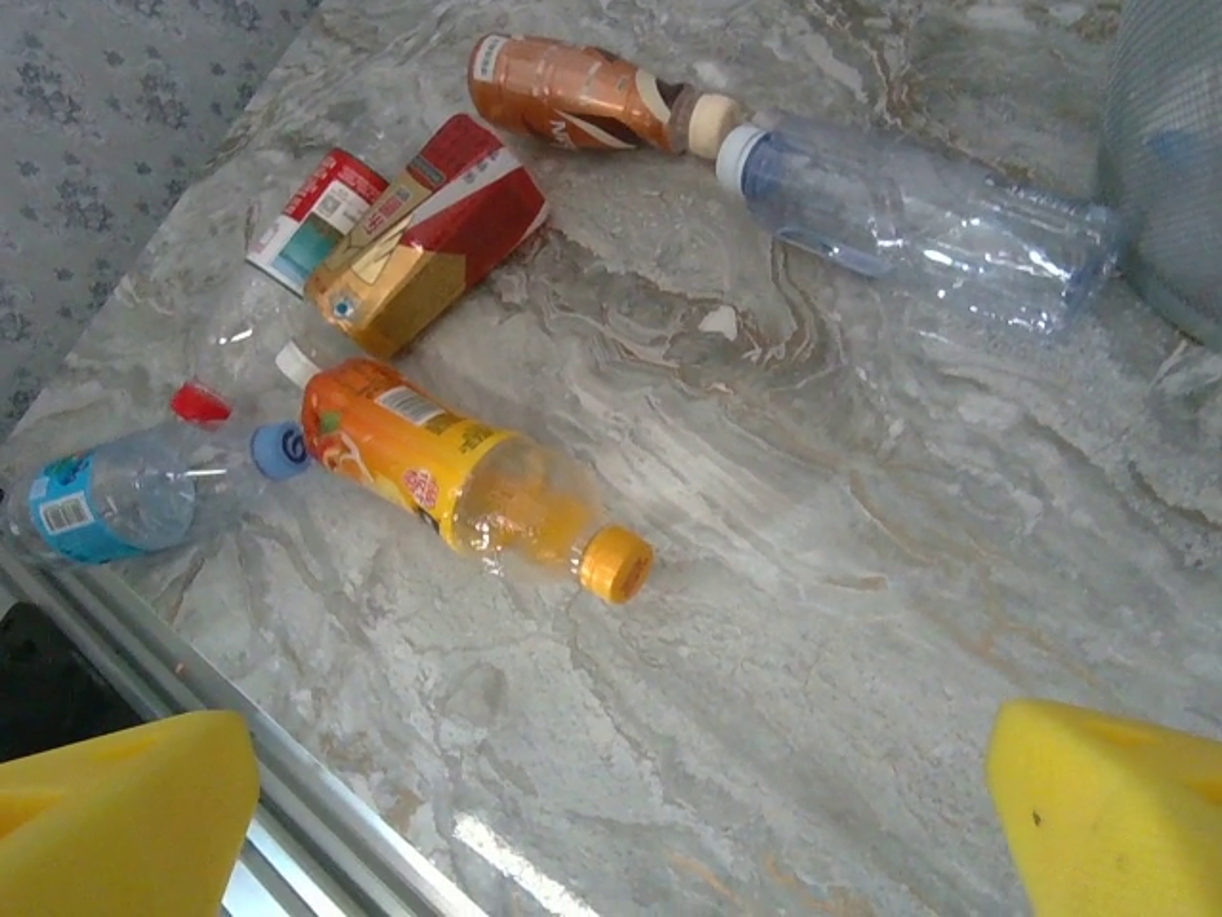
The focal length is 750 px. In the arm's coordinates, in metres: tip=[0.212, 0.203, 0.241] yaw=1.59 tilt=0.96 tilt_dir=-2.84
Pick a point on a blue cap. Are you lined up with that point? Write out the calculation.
Blue cap: at (277, 444)
Going straight down, the gripper lands at: (845, 799)
Gap right in the image ≈ -0.270 m
Gap up in the image ≈ 0.186 m
Image right, in the arm's axes = (cos(yaw), sin(yaw)) = (cos(1.59), sin(1.59)) = (-0.019, 1.000)
Image up, in the arm's axes = (-sin(yaw), cos(yaw)) = (-1.000, -0.019)
Move = gap right × image right + gap up × image up = -0.270 × (-0.019, 1.000) + 0.186 × (-1.000, -0.019) = (-0.181, -0.274) m
New position = tip + move = (0.212, 0.203) + (-0.181, -0.274) = (0.031, -0.071) m
Distance to move = √((-0.181)² + (-0.274)²) = 0.328 m
Lined up (within 0.02 m)? 0.328 ≥ 0.02, so no
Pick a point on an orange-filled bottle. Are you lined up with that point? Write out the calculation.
Orange-filled bottle: at (562, 94)
Going straight down, the gripper lands at: (845, 799)
Gap right in the image ≈ -0.091 m
Gap up in the image ≈ 0.365 m
Image right, in the arm's axes = (cos(yaw), sin(yaw)) = (cos(1.59), sin(1.59)) = (-0.019, 1.000)
Image up, in the arm's axes = (-sin(yaw), cos(yaw)) = (-1.000, -0.019)
Move = gap right × image right + gap up × image up = -0.091 × (-0.019, 1.000) + 0.365 × (-1.000, -0.019) = (-0.363, -0.098) m
New position = tip + move = (0.212, 0.203) + (-0.363, -0.098) = (-0.151, 0.105) m
Distance to move = √((-0.363)² + (-0.098)²) = 0.376 m
Lined up (within 0.02 m)? 0.376 ≥ 0.02, so no
